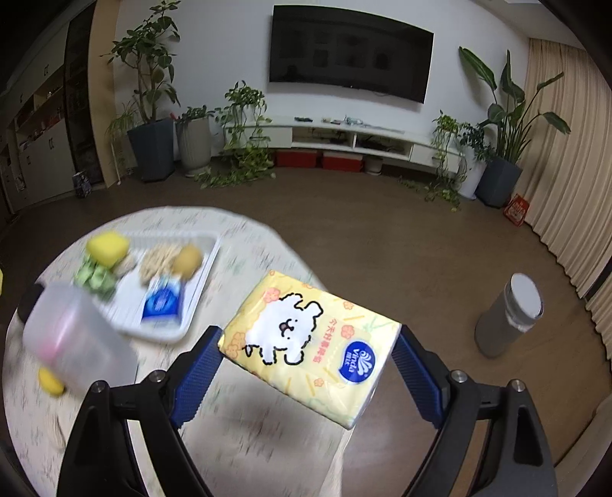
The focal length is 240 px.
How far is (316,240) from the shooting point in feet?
3.79

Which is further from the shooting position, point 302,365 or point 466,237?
point 466,237

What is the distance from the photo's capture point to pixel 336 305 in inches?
4.07

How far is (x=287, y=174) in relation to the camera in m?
1.72

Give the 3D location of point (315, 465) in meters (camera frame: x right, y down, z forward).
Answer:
(0.009, 0.189, 0.163)

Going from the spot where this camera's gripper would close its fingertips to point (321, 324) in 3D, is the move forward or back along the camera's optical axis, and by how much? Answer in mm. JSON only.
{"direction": "back", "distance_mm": 30}

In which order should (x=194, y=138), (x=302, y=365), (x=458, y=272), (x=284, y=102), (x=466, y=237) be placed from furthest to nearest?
(x=284, y=102), (x=194, y=138), (x=466, y=237), (x=458, y=272), (x=302, y=365)

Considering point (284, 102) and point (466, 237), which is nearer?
point (466, 237)

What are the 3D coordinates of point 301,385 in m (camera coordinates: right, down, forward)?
(-0.002, 0.047, 0.084)

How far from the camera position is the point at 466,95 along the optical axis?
4.455ft

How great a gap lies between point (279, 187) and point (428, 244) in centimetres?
103.5

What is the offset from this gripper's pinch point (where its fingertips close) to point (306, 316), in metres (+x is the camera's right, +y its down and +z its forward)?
(-0.001, -0.014, -0.027)

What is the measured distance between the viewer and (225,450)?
16.5 cm

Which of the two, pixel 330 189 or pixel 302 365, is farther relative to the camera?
pixel 330 189

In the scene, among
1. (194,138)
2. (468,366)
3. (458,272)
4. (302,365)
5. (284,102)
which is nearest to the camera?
(302,365)

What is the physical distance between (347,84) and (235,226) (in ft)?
5.86

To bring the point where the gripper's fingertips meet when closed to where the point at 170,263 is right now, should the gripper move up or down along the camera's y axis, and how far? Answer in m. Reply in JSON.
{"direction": "up", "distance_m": 0.041}

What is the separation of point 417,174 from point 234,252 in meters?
2.16

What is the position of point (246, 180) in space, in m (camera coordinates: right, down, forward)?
(-0.445, -0.631, 1.614)

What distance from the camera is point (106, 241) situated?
27.4 centimetres

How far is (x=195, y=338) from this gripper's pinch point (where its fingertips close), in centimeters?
19.2

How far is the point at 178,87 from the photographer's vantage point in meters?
1.32

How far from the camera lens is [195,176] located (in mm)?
1635

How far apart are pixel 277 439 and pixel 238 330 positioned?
159 millimetres

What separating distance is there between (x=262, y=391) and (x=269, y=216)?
1.16 metres

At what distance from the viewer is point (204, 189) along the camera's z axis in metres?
1.52

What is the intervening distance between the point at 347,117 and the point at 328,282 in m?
1.51
